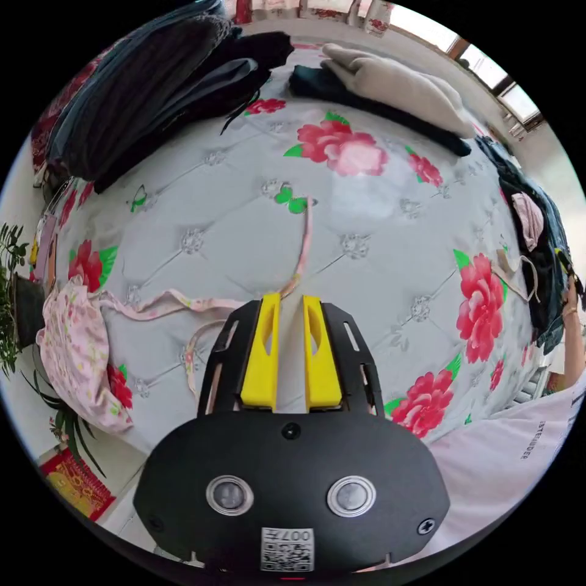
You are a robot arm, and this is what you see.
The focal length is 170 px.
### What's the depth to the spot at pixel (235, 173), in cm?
18.0 cm

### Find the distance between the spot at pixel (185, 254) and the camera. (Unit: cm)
17.3 cm

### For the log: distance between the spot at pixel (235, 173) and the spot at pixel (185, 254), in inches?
4.8 in

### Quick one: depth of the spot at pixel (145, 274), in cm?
16.8 cm

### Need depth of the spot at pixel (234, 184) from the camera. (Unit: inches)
7.1 in

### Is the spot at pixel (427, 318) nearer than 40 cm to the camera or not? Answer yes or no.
yes

